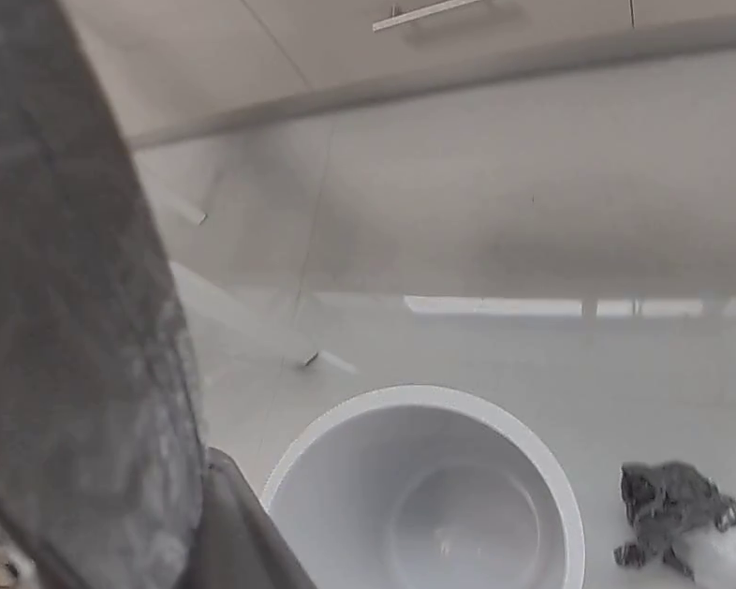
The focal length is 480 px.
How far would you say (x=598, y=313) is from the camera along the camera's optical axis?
57.2cm

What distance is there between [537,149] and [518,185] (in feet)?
0.199

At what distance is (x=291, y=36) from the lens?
1.985 feet

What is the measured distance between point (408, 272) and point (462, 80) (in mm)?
317

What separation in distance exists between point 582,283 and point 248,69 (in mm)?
542

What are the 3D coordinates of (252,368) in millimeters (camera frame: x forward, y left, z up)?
(716, 165, -112)

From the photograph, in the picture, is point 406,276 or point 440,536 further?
point 406,276

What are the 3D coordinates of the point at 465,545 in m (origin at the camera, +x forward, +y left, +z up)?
(0.529, -0.117, -0.266)

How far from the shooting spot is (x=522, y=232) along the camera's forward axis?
639 millimetres

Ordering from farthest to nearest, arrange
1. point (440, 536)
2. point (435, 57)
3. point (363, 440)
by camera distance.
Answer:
point (435, 57) → point (440, 536) → point (363, 440)

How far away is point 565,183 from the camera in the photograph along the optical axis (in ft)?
2.090

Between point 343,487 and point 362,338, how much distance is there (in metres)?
0.257

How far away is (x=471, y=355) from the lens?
612 mm

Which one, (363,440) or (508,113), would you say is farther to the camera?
(508,113)

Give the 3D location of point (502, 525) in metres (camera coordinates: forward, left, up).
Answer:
(0.524, -0.152, -0.241)

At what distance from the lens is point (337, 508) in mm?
449

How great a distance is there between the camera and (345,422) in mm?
375

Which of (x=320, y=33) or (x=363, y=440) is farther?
(x=320, y=33)

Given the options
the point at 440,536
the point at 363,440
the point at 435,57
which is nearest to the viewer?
the point at 363,440

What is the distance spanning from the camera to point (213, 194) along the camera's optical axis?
88.6cm

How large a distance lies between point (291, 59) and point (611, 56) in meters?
0.463

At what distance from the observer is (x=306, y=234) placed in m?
0.768

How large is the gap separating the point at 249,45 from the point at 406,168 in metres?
0.297
